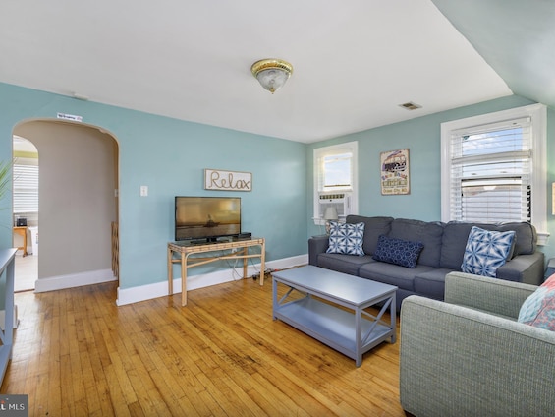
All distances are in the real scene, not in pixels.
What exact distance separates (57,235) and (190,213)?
1963 mm

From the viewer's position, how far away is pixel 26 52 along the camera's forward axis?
201 cm

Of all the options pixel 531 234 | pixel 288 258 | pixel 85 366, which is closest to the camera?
pixel 85 366

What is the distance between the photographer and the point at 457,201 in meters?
3.32

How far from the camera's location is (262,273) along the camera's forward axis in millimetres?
3804

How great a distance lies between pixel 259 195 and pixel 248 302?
185 cm

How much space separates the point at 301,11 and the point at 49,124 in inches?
152

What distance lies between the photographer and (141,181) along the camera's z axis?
331 cm

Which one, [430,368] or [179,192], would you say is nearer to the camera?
[430,368]

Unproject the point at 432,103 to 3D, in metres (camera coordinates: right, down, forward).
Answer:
(1.79, -1.21, 3.11)

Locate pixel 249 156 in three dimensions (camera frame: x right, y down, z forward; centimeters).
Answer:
(-47, -84, 432)

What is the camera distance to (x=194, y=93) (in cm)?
278

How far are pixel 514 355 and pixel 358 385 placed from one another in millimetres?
957

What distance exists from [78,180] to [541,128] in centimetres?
570

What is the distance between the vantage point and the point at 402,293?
8.74 feet

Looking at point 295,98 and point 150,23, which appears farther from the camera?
point 295,98

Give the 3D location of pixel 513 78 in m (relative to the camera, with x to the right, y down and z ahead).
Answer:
(1.99, -1.10, 2.28)

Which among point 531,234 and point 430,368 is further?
point 531,234

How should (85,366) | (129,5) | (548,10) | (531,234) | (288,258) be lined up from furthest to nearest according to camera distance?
(288,258), (531,234), (85,366), (129,5), (548,10)

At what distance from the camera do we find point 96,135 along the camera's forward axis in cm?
400

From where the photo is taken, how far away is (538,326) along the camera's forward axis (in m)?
1.18

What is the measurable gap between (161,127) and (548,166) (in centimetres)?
431

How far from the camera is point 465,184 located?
10.7 ft
